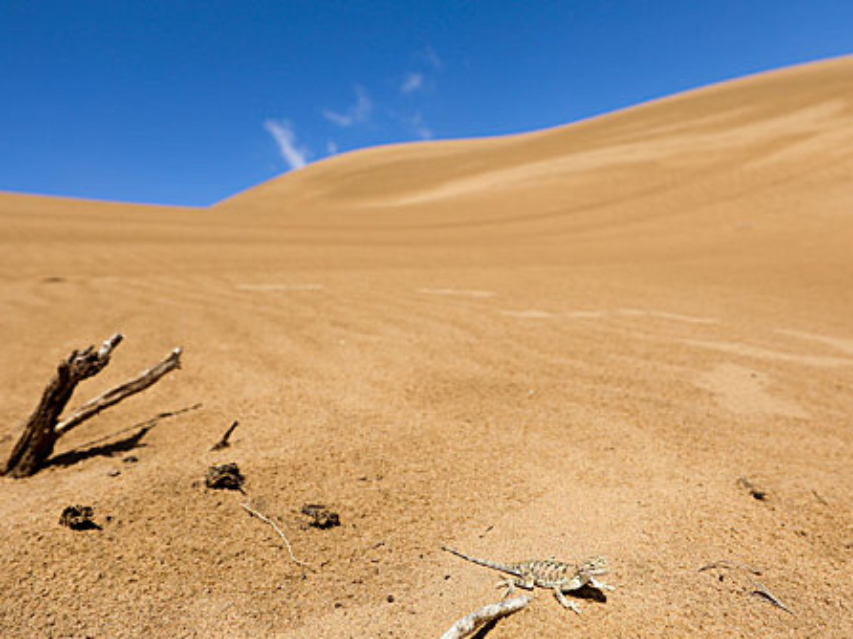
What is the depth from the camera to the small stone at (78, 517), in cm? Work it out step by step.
Opposite edges: (58, 518), (94, 518)
Actual size across the view ≈ 2.6 cm
Apparent size = 94 - 58 = 36 px
Focal length ≈ 640 px
Distance = focal length · actual size / apparent size = 640 · 2.6 / 36 = 46.2 cm
